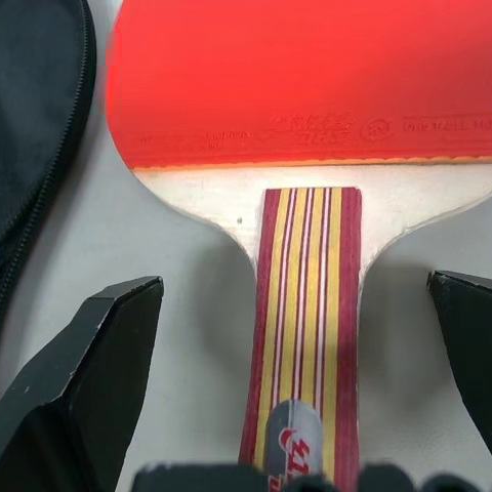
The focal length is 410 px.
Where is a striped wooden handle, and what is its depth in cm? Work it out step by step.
Pixel: (300, 308)
Edges: (255, 330), (356, 340)
Size in pixels = sqrt((356 - 255)**2 + (340 - 330)**2) = 101 px
Real size ~ 2.3 cm
Depth = focal length * real size / size in pixels = 410 * 2.3 / 101 = 9.3 cm
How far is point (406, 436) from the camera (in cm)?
9.0
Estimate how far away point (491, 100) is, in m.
0.102
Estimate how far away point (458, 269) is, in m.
0.103
